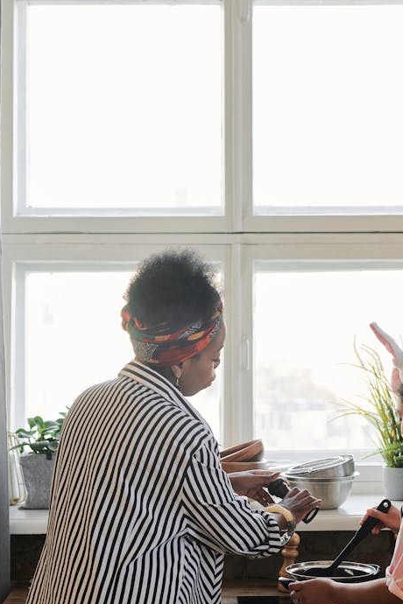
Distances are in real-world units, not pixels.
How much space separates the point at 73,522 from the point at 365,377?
120 cm

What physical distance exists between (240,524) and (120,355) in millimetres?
1046

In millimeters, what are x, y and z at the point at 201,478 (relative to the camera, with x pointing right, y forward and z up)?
(0, 1675, -315)

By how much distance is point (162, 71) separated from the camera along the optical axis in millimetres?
2685

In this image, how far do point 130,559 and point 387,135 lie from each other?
60.9 inches

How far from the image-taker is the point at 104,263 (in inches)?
105

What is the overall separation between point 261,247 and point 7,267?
72 centimetres

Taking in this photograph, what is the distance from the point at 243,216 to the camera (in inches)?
104

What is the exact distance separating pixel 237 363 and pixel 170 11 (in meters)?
1.04

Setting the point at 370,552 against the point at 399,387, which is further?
the point at 370,552

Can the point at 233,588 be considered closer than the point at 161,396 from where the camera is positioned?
No

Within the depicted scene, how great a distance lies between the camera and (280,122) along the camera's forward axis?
2673 millimetres

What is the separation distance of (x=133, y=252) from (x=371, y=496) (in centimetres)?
96

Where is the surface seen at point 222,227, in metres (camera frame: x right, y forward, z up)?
(0.06, 2.63, 0.21)

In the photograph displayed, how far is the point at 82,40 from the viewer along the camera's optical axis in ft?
8.83

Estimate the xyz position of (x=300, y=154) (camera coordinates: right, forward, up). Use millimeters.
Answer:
(286, 2677, 428)

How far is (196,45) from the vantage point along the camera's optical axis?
105 inches

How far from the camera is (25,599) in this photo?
2339 millimetres

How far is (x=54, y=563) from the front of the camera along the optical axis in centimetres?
172

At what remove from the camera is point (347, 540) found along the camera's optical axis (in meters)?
2.45
